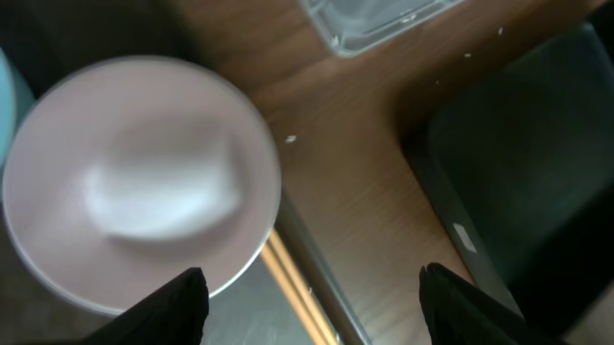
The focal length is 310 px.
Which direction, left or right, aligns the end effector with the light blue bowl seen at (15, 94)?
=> left
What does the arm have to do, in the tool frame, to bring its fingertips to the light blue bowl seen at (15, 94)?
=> left: 5.2 inches, up: 1.7 inches, forward: 2.8 inches
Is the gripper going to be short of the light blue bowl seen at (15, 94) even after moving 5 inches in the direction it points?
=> no
